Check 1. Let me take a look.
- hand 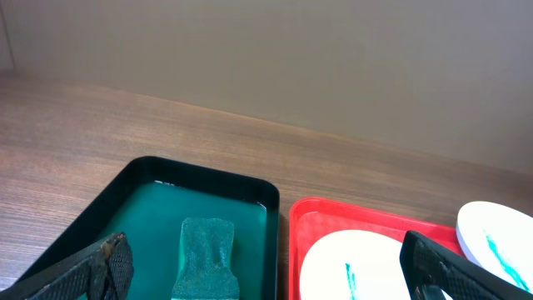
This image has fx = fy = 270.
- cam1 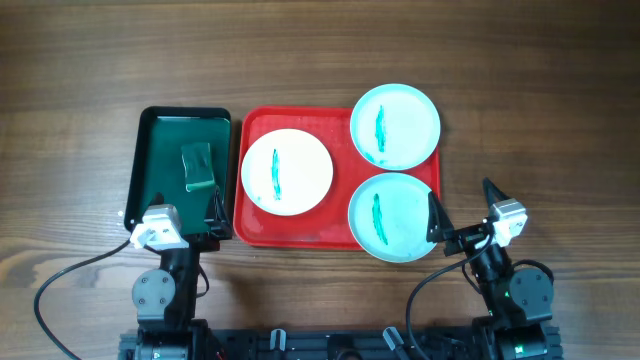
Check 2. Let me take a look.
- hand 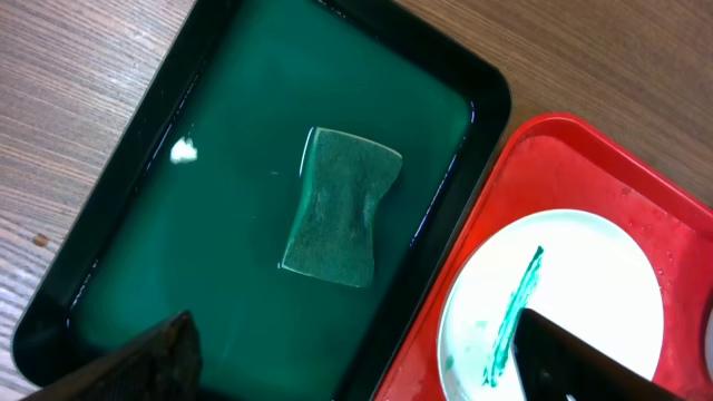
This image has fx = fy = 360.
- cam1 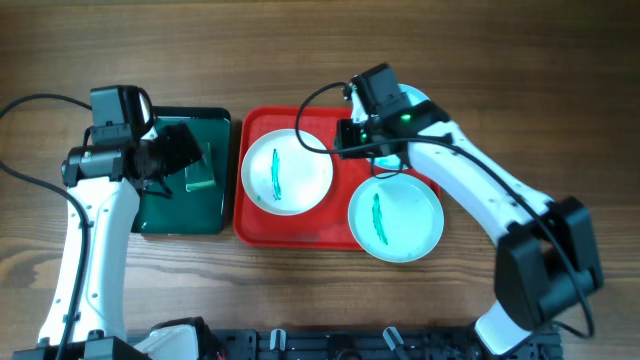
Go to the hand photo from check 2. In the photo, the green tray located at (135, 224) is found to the left of the gripper.
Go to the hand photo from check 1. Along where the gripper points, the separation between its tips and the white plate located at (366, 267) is 149 mm.
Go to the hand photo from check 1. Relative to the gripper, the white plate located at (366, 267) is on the right.
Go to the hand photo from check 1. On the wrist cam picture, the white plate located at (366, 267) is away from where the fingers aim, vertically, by 185 mm down.
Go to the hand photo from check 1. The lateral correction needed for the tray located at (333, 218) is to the right.
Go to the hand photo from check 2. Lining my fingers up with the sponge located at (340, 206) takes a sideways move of 10 mm left.
